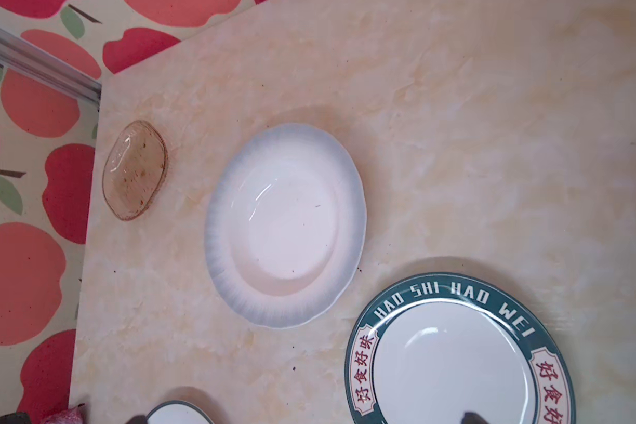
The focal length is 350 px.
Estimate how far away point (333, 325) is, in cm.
37.8
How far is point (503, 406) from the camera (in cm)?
29.2
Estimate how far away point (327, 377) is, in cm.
37.3
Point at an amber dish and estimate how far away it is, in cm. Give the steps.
Location: (136, 168)
Endpoints: (111, 211), (156, 131)
Apparent span = √((156 − 111)² + (211 − 131)²) = 92 px
Physical span ≈ 15.1 cm
Distance = focal length × physical span / apparent span = 350 × 15.1 / 92 = 57.4 cm
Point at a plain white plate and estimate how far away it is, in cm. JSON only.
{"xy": [286, 222], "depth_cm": 42.6}
